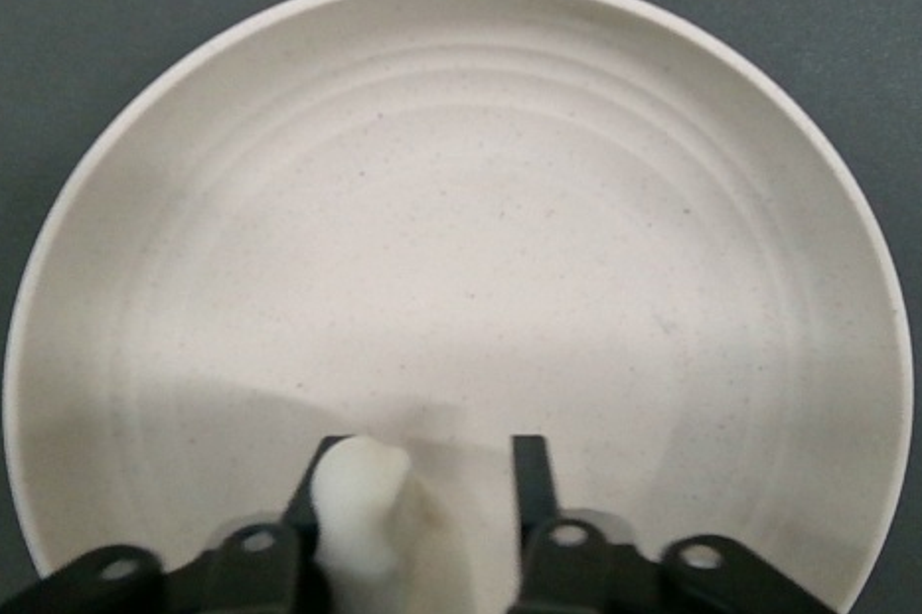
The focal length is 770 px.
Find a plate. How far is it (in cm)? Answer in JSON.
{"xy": [435, 210], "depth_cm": 18.0}
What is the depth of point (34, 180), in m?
0.171
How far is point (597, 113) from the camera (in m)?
0.177
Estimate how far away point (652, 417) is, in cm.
19.0
